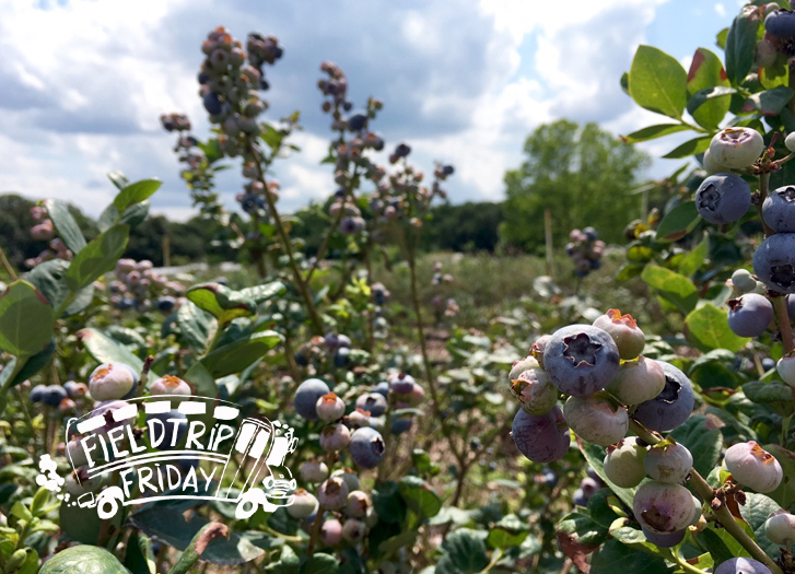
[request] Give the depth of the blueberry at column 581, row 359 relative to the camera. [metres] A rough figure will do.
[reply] From the lens, the blueberry at column 581, row 359 is about 0.14m away.
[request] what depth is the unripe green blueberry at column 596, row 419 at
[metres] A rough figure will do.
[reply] From the viewpoint of this photo, the unripe green blueberry at column 596, row 419 is 0.14m away.
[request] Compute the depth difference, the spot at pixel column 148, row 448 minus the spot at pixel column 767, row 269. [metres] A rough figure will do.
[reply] The camera's distance to the spot at pixel column 148, row 448 is greater than its distance to the spot at pixel column 767, row 269 by 0.03m.
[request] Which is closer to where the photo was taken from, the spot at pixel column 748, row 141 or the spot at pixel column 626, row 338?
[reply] Of the spot at pixel column 748, row 141 and the spot at pixel column 626, row 338, the camera is closer to the spot at pixel column 626, row 338.
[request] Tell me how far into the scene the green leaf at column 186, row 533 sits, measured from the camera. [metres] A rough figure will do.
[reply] The distance between the lens and the green leaf at column 186, row 533 is 0.20m.
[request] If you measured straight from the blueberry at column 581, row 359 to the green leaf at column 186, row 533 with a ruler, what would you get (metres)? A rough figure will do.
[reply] Measured point to point, the blueberry at column 581, row 359 and the green leaf at column 186, row 533 are 0.14m apart.
